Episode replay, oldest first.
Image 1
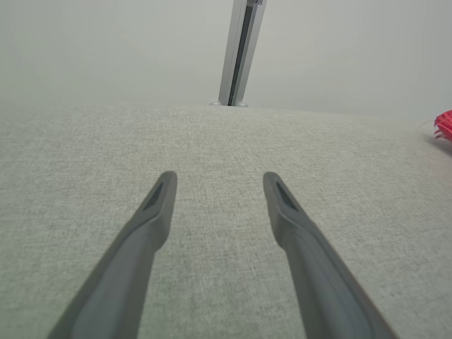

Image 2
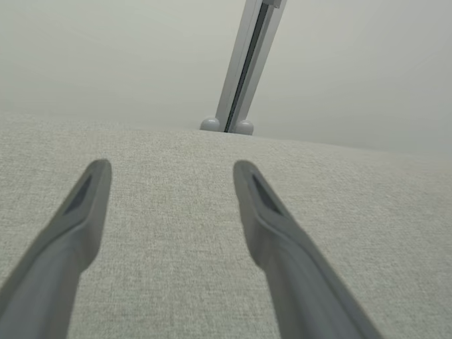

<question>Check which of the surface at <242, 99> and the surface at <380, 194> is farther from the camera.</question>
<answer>Between the surface at <380, 194> and the surface at <242, 99>, the one that lies farther from the camera is the surface at <242, 99>.</answer>
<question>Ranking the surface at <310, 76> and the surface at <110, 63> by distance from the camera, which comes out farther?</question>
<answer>When the surface at <310, 76> and the surface at <110, 63> are compared by camera distance, the farther is the surface at <310, 76>.</answer>
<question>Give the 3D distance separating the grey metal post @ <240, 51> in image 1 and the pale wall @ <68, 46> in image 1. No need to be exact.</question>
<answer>The grey metal post @ <240, 51> in image 1 and the pale wall @ <68, 46> in image 1 are 0.37 metres apart.</answer>
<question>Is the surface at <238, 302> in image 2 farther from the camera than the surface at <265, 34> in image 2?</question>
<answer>no</answer>
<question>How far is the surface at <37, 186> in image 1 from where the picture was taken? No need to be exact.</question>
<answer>Relative to the camera, the surface at <37, 186> in image 1 sits at a depth of 0.15 metres.</answer>
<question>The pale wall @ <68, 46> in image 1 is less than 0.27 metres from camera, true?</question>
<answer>no</answer>
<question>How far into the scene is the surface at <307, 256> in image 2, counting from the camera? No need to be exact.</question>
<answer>From where the picture was taken, the surface at <307, 256> in image 2 is about 0.07 metres away.</answer>
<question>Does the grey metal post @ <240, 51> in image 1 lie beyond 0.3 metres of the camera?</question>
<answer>yes</answer>
